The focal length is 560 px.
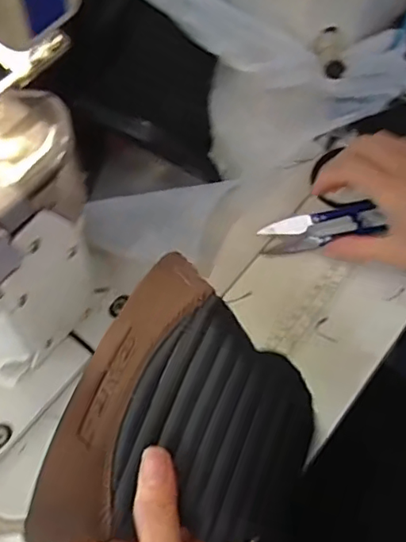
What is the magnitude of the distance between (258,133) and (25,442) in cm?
27.6

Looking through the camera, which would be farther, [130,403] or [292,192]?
[292,192]

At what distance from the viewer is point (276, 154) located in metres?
0.444

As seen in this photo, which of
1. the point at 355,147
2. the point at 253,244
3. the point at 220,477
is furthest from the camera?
the point at 253,244

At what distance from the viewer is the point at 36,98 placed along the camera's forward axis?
249mm

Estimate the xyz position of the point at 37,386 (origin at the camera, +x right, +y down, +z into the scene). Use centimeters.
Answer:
(-10.8, 7.5, 36.4)

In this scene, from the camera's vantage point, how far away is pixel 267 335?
0.395m

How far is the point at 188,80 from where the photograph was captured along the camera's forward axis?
16.87 inches

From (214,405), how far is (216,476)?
34mm

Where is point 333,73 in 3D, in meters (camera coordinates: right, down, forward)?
(0.090, -0.137, 0.396)

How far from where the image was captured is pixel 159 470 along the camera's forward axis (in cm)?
25.5

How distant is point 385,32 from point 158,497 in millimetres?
368

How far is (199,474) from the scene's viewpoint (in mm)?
272

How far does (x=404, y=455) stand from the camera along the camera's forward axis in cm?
50.2

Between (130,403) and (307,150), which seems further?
(307,150)

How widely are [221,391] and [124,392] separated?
4.9 cm

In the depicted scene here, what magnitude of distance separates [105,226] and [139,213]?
0.077ft

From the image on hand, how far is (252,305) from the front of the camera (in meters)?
0.403

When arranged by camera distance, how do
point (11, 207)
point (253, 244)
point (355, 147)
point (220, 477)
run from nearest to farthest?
1. point (11, 207)
2. point (220, 477)
3. point (355, 147)
4. point (253, 244)

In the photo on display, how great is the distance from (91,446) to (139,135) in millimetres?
200

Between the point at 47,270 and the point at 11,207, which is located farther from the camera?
the point at 47,270

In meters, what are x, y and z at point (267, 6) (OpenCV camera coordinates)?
(0.043, -0.174, 0.379)

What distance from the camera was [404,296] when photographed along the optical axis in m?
0.405
